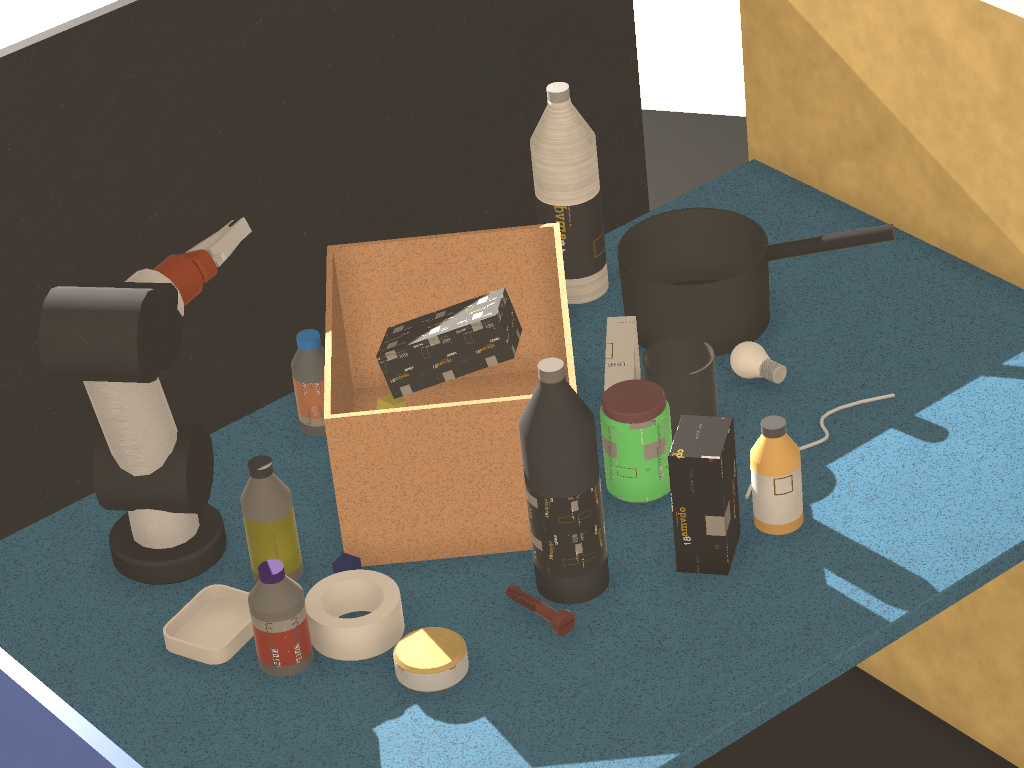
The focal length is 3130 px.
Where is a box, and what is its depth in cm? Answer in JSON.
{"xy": [449, 343], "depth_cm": 385.5}
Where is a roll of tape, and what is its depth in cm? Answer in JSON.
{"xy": [358, 630], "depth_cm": 363.2}
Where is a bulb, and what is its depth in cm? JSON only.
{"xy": [756, 363], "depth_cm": 403.8}
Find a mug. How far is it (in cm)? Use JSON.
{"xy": [683, 376], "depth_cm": 390.5}
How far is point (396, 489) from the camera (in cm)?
374.7
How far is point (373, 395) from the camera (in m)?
4.117
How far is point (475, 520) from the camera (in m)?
3.777
